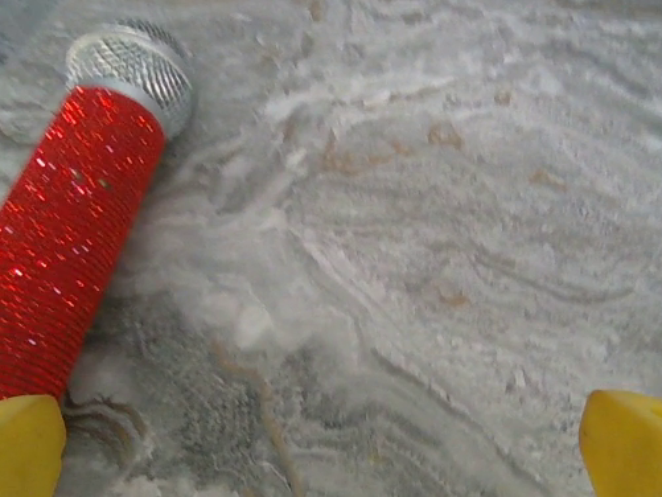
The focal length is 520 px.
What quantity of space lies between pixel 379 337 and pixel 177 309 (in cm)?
6.9

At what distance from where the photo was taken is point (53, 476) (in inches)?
3.61

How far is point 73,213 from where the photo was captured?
0.156 m

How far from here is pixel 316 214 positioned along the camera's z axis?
0.194 m

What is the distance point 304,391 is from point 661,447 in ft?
0.324

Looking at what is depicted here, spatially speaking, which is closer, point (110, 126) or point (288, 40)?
point (110, 126)

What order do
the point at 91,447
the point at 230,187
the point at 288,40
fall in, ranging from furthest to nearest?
the point at 288,40
the point at 230,187
the point at 91,447

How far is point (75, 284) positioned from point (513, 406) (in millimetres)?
132

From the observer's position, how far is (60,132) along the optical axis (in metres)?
0.169

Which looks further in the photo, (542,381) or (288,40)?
(288,40)

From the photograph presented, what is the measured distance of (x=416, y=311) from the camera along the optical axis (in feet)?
0.553

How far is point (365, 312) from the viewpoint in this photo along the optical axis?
17.0cm

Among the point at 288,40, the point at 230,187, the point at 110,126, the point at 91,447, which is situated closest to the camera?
the point at 91,447

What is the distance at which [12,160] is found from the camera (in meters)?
0.224

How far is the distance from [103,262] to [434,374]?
0.355ft

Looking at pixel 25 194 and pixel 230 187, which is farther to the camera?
pixel 230 187

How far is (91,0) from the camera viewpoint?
0.299 metres

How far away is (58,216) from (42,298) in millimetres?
26

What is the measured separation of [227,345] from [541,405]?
3.73 inches

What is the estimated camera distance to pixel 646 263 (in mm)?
172

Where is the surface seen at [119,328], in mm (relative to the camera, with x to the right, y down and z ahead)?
(-71, 27, 173)

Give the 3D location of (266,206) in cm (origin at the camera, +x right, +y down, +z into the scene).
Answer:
(-2.5, -1.6, 19.8)

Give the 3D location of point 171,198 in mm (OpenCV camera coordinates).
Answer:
(-64, -20, 203)
